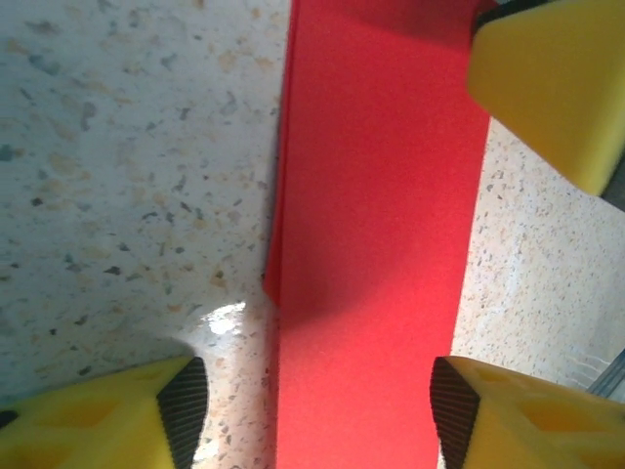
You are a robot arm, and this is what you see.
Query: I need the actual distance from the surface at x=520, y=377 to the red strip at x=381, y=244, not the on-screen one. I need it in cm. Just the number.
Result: 5.5
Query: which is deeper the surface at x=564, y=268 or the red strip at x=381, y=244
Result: surface at x=564, y=268
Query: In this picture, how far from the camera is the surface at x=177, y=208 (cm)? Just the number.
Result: 8.0
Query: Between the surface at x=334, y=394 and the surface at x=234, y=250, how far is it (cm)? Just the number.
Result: 6.4
